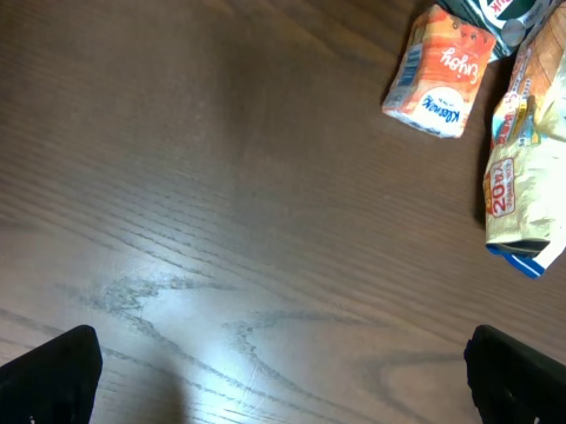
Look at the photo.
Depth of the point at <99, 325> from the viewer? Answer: 27.1 cm, roughly.
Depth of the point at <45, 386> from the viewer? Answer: 7.3 cm, roughly.
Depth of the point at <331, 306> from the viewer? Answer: 29.7 cm, roughly.
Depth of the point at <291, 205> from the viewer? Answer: 28.0 cm, roughly.
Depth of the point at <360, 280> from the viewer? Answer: 29.8 cm, roughly.
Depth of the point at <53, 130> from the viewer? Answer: 24.8 cm, roughly.
